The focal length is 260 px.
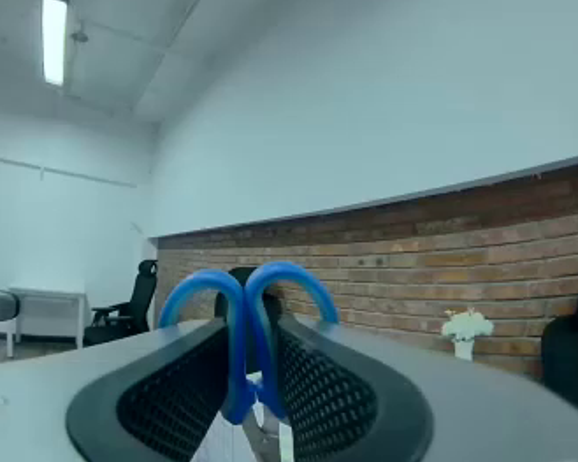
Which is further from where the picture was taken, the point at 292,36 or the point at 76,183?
the point at 76,183

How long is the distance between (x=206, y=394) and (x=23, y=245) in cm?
367.3

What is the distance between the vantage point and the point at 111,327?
212.8 cm

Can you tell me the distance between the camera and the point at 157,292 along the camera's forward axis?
3084 mm

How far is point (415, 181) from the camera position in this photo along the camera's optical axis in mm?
864

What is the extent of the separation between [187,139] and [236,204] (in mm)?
1300

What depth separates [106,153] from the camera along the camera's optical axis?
2.913 m

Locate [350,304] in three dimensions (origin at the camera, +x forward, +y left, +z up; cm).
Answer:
(117.0, -27.1, -32.5)

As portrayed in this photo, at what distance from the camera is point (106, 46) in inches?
73.96

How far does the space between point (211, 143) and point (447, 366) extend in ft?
7.174

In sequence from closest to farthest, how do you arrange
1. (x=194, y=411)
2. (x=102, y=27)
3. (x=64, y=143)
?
(x=194, y=411)
(x=102, y=27)
(x=64, y=143)

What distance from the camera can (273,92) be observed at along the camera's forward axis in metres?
1.466

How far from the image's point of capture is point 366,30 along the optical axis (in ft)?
3.270

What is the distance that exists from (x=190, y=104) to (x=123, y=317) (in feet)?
7.482

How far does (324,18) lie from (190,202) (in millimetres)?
1745

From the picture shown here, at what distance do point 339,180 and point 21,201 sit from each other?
3.507 metres

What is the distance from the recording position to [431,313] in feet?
3.027

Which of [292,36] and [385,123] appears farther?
[292,36]

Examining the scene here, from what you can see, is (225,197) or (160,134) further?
(160,134)

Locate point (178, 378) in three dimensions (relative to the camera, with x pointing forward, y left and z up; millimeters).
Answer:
(76, 33, -48)

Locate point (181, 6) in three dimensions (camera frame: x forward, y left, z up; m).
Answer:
(1.620, 0.861, 1.883)

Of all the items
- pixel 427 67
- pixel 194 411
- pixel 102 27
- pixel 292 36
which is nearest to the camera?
pixel 194 411

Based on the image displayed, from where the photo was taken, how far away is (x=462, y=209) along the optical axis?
2.837 feet
